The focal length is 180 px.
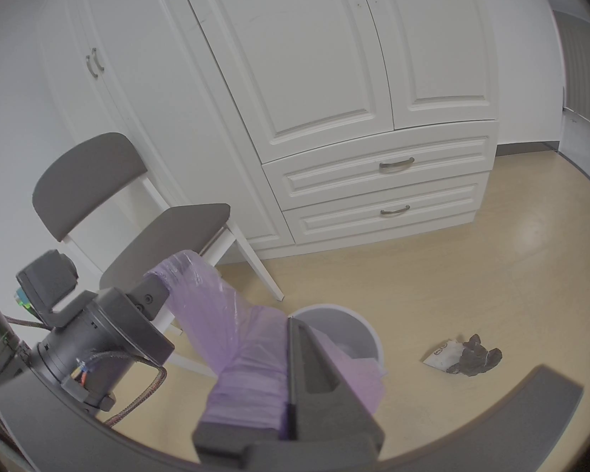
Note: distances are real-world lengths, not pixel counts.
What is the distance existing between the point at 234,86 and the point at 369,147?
40.2cm

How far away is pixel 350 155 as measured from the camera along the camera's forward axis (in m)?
0.49

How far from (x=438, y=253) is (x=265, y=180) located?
0.70 metres

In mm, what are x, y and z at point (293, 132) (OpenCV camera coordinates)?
(-1, -285, 463)

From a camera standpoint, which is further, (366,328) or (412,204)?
(412,204)

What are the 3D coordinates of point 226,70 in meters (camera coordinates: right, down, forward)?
(-0.170, -0.418, 0.343)

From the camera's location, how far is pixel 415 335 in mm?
461

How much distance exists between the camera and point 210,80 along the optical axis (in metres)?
0.36

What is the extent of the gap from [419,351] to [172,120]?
3.284ft

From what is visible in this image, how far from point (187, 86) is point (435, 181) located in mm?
816

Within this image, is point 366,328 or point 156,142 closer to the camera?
point 366,328

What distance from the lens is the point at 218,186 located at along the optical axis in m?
0.60

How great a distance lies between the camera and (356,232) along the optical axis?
2.324 feet

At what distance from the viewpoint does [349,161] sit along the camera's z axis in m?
0.51

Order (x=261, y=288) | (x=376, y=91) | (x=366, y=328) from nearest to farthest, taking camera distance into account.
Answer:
(x=366, y=328) → (x=376, y=91) → (x=261, y=288)

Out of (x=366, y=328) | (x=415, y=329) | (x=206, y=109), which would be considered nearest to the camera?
(x=366, y=328)

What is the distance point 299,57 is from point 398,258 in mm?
724

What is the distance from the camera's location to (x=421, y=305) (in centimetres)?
51.6

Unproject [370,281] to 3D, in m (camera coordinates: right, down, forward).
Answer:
(0.274, 0.165, 0.644)

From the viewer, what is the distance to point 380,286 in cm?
61.6

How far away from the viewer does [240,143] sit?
48.7 cm

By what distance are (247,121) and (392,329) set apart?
741mm
